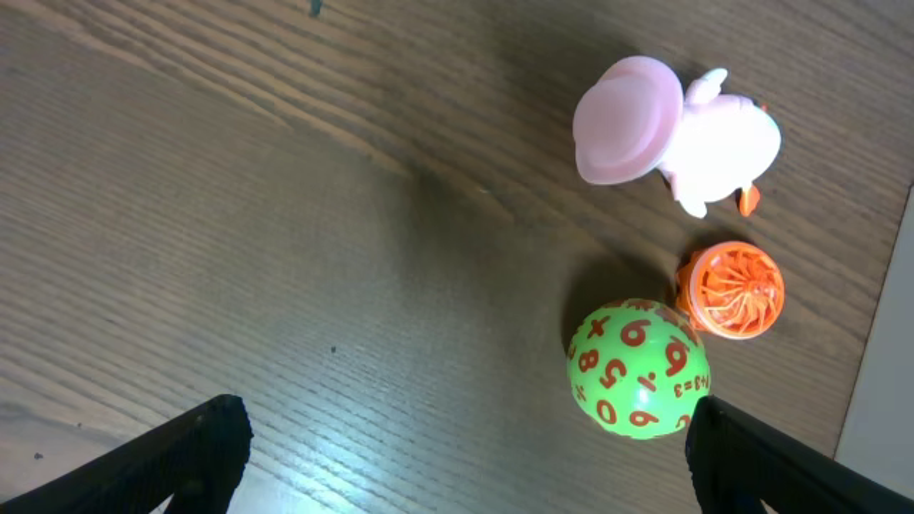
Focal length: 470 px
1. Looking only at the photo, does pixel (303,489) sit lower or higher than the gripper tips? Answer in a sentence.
Pixel (303,489) is lower in the photo.
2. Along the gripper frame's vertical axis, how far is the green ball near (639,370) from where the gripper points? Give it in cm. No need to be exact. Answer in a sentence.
It's 6 cm down.
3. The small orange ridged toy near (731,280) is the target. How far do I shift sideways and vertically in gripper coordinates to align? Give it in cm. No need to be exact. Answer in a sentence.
It's 14 cm right and 5 cm down.
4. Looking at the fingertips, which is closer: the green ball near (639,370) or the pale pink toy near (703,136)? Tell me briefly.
Should be the green ball.
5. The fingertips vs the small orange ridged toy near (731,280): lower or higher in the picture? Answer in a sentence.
The fingertips are lower in the picture.
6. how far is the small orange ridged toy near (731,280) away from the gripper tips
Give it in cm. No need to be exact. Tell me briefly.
Approximately 21 cm.
